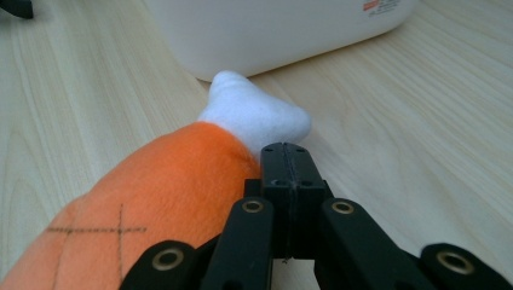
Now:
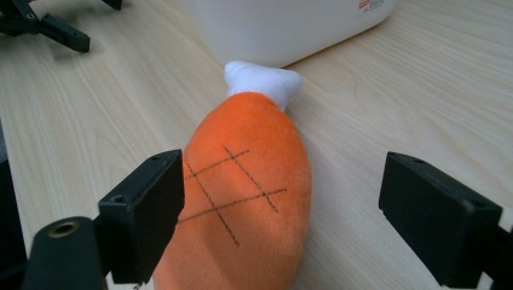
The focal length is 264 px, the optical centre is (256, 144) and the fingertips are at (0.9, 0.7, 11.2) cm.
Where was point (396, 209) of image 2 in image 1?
out of view
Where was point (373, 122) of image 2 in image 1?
[358, 167]
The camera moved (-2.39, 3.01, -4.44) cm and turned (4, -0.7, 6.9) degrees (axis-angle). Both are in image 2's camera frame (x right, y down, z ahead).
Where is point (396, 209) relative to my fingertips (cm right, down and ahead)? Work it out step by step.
In image 1: out of view, so can't triangulate
Depth by eye ≈ 8.7 cm
Right of the camera = (x - centre x) · depth / focal length = (396 - 256) · 8.7 / 264 = 4.6 cm
Down from the camera = (y - centre y) · depth / focal length = (209 - 144) · 8.7 / 264 = 2.1 cm
From the fingertips = (right, down, depth) - fingertips = (4.6, 2.1, 8.7) - (0.9, 0.7, 11.2) = (3.7, 1.4, -2.5) cm
Would the fingertips close on that exact spot? maybe
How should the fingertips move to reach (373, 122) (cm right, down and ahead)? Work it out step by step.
In image 1: (358, 167)
Lens distortion: small
Corrected for the turn = (358, 167) rotated by (-4, 0.7, -6.9) degrees = (366, 173)
Shift in y = 173 - 122 = 51 px
Pixels from centre = 173 - 144 = 29 px
Depth = (focal length · move down - pixels from centre · move ahead) / shift = (264 · 3.01 - 29 · (-4.44)) / 51 = (794.64 - (-128.76)) / 51 = 923.4 / 51 = 18.1 cm
Right of the camera = (x - centre x) · depth / focal length = (373 - 256) · 18.1 / 264 = 8.0 cm
Down from the camera = (y - centre y) · depth / focal length = (122 - 144) · 18.1 / 264 = -1.5 cm
From the fingertips = (right, down, depth) - fingertips = (8.0, -1.5, 18.1) - (0.9, 0.7, 11.2) = (7.1, -2.2, 6.9) cm
Would the fingertips close on that exact spot? no
